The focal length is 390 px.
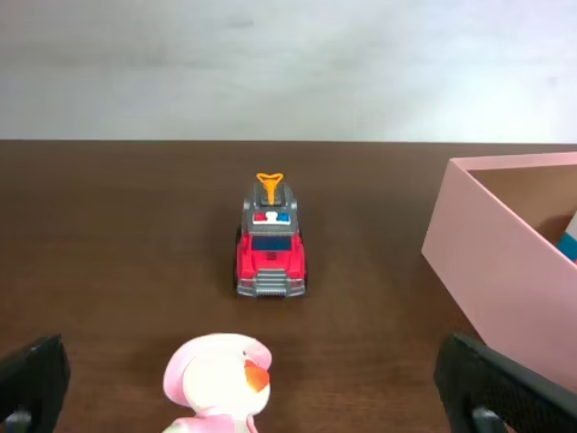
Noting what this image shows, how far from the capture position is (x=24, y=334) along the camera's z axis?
0.293 metres

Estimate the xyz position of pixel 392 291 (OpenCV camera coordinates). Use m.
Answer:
(0.092, 0.067, 0.358)

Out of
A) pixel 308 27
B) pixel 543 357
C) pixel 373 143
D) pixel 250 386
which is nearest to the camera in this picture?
pixel 250 386

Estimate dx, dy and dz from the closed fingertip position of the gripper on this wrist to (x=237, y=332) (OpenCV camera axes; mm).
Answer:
(-32, 59, 216)

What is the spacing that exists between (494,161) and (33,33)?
60.9cm

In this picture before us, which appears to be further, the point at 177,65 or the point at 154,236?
the point at 177,65

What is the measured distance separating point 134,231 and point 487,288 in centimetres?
33.8

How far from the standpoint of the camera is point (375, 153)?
602 millimetres

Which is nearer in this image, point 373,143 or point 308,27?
point 308,27

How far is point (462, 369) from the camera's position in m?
0.088

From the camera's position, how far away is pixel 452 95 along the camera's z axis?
0.605m

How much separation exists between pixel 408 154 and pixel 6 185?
1.852 ft

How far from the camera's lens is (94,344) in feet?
0.955

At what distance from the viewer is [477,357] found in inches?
3.25

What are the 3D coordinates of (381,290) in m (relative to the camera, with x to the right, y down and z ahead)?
(0.083, 0.066, 0.359)

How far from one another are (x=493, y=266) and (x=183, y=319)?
24.3cm

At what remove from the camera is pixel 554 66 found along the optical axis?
23.15 inches

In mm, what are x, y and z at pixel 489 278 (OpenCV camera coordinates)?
(150, 47, 305)

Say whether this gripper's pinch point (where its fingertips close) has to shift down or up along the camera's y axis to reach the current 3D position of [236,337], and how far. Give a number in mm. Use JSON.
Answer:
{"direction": "down", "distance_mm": 47}

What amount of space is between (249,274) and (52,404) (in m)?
0.244

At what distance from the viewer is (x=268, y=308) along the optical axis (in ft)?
1.092

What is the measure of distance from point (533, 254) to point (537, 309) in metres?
0.035

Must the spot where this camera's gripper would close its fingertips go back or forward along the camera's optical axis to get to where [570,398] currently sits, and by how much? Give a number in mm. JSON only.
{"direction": "back", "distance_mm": 29}

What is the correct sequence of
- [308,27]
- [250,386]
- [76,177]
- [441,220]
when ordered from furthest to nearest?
[308,27], [76,177], [441,220], [250,386]

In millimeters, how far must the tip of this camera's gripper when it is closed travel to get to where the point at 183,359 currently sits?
168

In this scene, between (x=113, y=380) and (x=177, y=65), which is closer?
(x=113, y=380)

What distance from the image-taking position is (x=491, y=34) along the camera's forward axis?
560 mm
